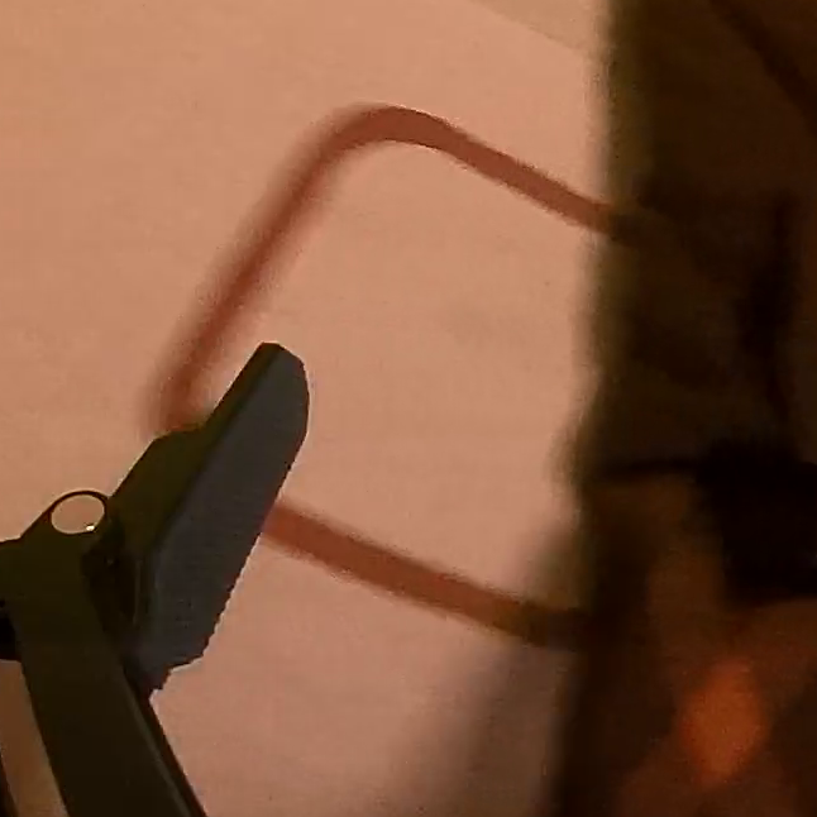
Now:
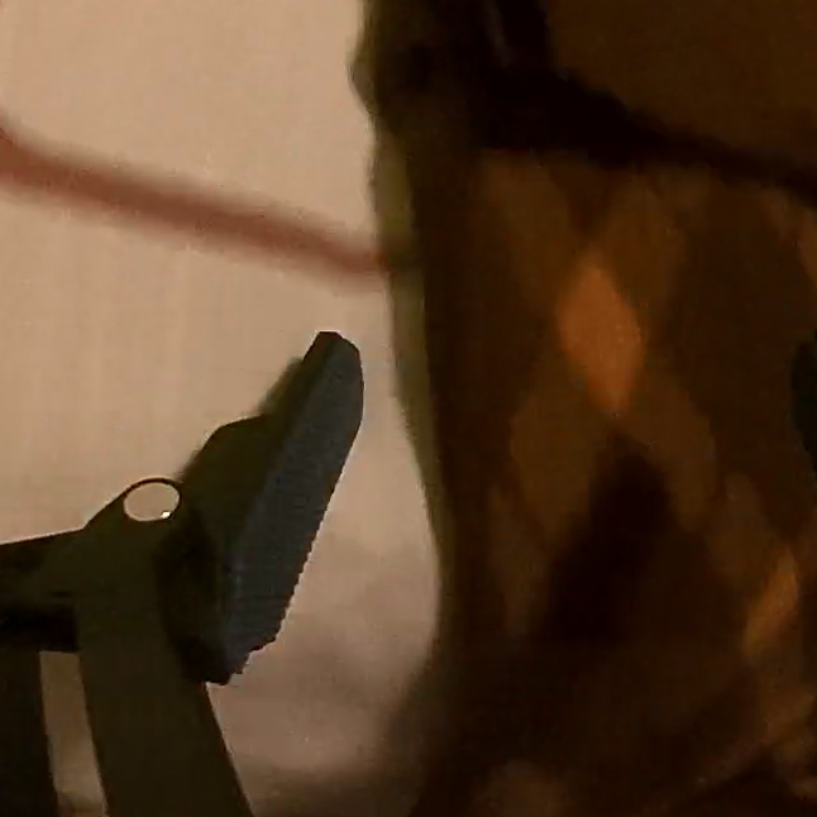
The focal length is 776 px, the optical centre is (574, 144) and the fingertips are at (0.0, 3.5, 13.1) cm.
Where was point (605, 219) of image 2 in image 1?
[761, 624]
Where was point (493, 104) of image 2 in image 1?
[691, 504]
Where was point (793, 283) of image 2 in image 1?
out of view
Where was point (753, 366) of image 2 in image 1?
out of view
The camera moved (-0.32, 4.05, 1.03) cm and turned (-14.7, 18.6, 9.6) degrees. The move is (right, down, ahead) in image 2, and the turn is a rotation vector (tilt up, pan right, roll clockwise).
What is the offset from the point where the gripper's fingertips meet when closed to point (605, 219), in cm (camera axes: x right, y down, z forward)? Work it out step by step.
In image 1: (761, 624)
Lens distortion: too large to triangulate
Depth ≈ 14.1 cm
Right of the camera = (x - centre x) * depth / focal length = (605 - 574) * 14.1 / 776 = 0.6 cm
Down from the camera = (y - centre y) * depth / focal length = (219 - 144) * 14.1 / 776 = 1.4 cm
Offset = (right, down, depth) - fingertips = (0.6, 1.4, 14.1) - (0.0, 3.5, 13.1) = (0.6, -2.1, 1.0) cm
If I closed now, would that point be between the fingertips? no
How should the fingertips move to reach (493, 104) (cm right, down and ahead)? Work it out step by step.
In image 1: (691, 504)
Lens distortion: too large to triangulate
Depth ≈ 13.6 cm
Right of the camera = (x - centre x) * depth / focal length = (493 - 574) * 13.6 / 776 = -1.4 cm
Down from the camera = (y - centre y) * depth / focal length = (104 - 144) * 13.6 / 776 = -0.7 cm
Offset = (right, down, depth) - fingertips = (-1.4, -0.7, 13.6) - (0.0, 3.5, 13.1) = (-1.4, -4.2, 0.5) cm
If I closed now, would that point be between the fingertips? no
